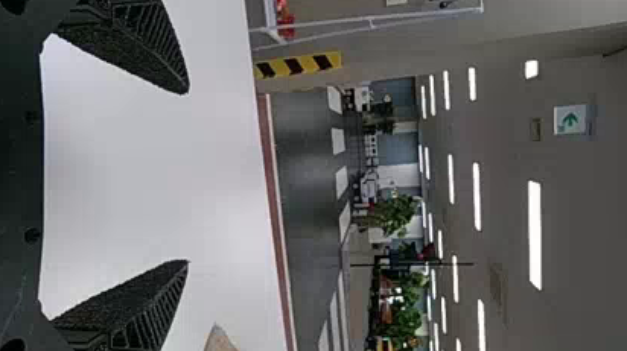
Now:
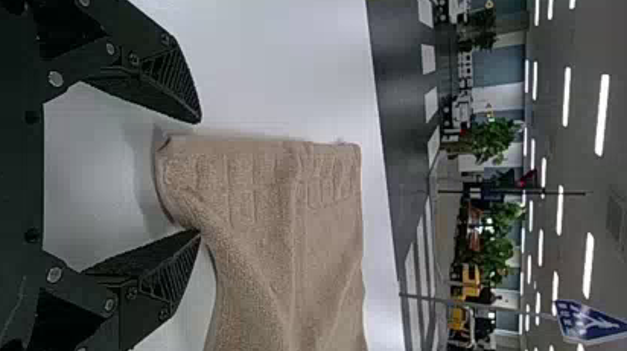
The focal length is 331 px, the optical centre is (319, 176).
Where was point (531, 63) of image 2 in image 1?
[423, 147]
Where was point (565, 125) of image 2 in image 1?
[452, 202]
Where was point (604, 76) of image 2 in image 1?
[475, 164]
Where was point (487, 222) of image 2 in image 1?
[397, 292]
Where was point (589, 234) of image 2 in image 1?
[479, 301]
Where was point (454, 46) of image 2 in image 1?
[360, 130]
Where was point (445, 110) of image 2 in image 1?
[354, 186]
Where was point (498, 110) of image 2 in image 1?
[400, 186]
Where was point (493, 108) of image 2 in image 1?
[396, 185]
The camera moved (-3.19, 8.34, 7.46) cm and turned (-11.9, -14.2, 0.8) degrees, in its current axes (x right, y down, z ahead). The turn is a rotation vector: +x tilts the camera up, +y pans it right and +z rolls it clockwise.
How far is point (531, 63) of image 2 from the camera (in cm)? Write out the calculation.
In image 1: (423, 147)
Lens distortion: small
With the camera's turn undone = (423, 147) rotated by (11.9, 14.2, -0.8) degrees = (530, 64)
Disparity in x = 530 − 531 = -1 px, too small to triangulate
Depth ≈ 724.5 cm
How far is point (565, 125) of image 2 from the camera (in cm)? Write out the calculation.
In image 1: (452, 202)
Lens distortion: small
With the camera's turn undone = (452, 202) rotated by (11.9, 14.2, -0.8) degrees = (562, 129)
Disparity in y = 129 − 125 = 4 px, too small to triangulate
Depth ≈ 630.4 cm
